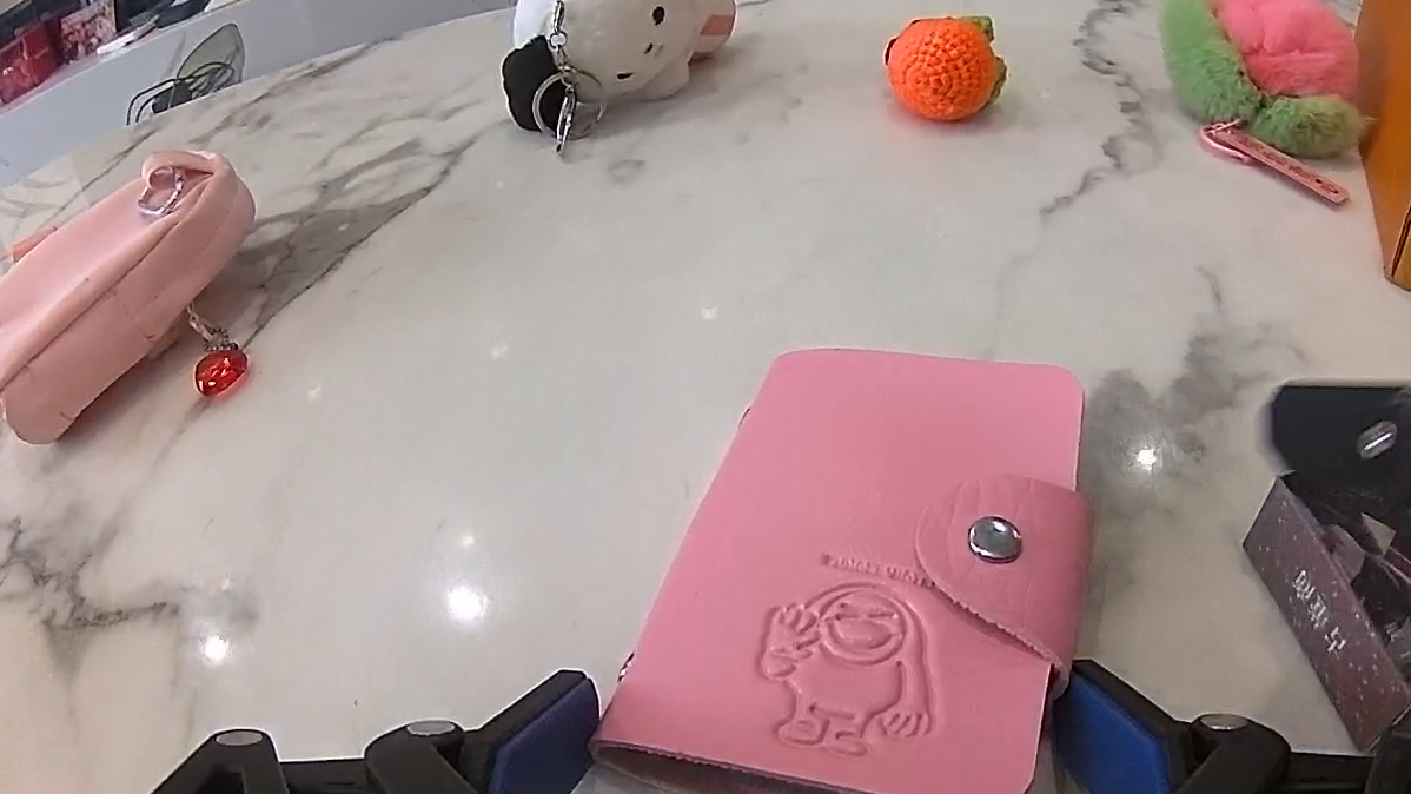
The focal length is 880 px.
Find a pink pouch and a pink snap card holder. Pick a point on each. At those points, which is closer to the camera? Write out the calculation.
Pink pouch: at (108, 302), depth ~ 20.3 cm
Pink snap card holder: at (861, 582), depth ~ 14.6 cm
Compare the depths: 14.6 < 20.3
Answer: pink snap card holder
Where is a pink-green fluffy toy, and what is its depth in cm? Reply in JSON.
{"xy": [1263, 53], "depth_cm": 29.3}
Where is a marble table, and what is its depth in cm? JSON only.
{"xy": [545, 346], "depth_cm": 23.2}
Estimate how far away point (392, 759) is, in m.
0.087
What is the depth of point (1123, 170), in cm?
29.9
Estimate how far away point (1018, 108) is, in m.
0.333
